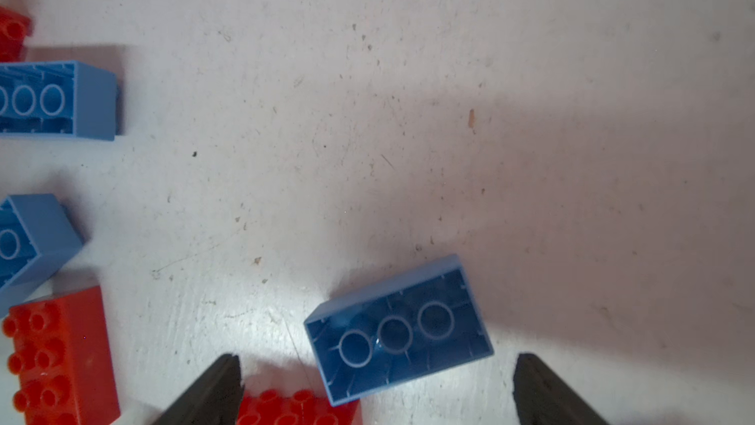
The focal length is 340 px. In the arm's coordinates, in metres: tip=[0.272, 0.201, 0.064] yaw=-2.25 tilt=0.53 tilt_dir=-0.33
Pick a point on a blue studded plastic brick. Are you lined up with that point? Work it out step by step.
Blue studded plastic brick: pixel (403, 329)
Going straight down, the gripper lands at: (388, 321)
Gap right in the picture ≈ 0.006 m
Gap up in the picture ≈ -0.003 m
Picture right, in the arm's axes = (cos(yaw), sin(yaw)) = (cos(-2.25), sin(-2.25)) = (-0.628, -0.778)
Picture up, in the arm's axes = (-sin(yaw), cos(yaw)) = (0.778, -0.628)
Move = gap right · picture right + gap up · picture up = 0.006 · (-0.628, -0.778) + (-0.003) · (0.778, -0.628) = (-0.006, -0.003) m
New position = tip + move = (0.272, 0.201) + (-0.006, -0.003) = (0.266, 0.198) m
Distance to move = √((-0.006)² + (-0.003)²) = 0.007 m
Lined up (within 0.02 m)? 0.007 < 0.02, so yes
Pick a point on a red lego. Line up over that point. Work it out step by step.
Red lego: pixel (66, 400)
Going straight down, the gripper lands at: (388, 321)
Gap right in the picture ≈ -0.149 m
Gap up in the picture ≈ -0.043 m
Picture right, in the arm's axes = (cos(yaw), sin(yaw)) = (cos(-2.25), sin(-2.25)) = (-0.628, -0.778)
Picture up, in the arm's axes = (-sin(yaw), cos(yaw)) = (0.778, -0.628)
Move = gap right · picture right + gap up · picture up = -0.149 · (-0.628, -0.778) + (-0.043) · (0.778, -0.628) = (0.060, 0.143) m
New position = tip + move = (0.272, 0.201) + (0.060, 0.143) = (0.332, 0.344) m
Distance to move = √(0.060² + 0.143²) = 0.155 m
Lined up to begin with (within 0.02 m)? 0.155 ≥ 0.02, so no
